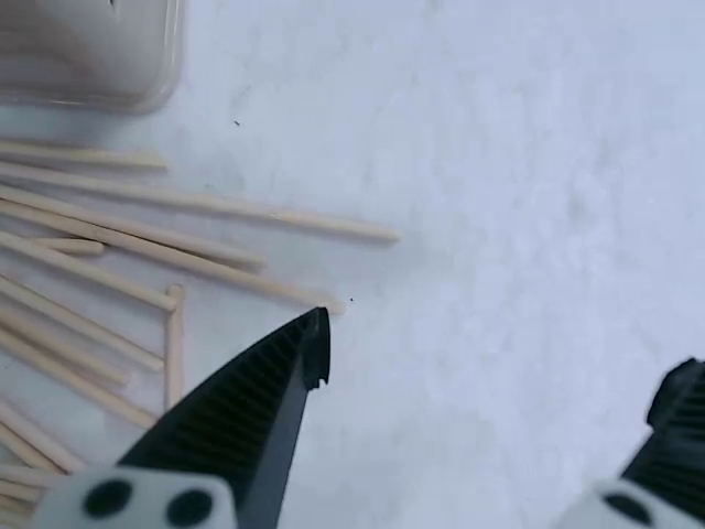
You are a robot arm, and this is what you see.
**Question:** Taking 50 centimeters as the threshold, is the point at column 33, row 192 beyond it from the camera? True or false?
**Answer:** false

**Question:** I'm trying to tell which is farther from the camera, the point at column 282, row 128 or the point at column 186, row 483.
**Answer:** the point at column 282, row 128

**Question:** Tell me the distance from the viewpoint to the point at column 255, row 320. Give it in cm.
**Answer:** about 19.2 centimeters

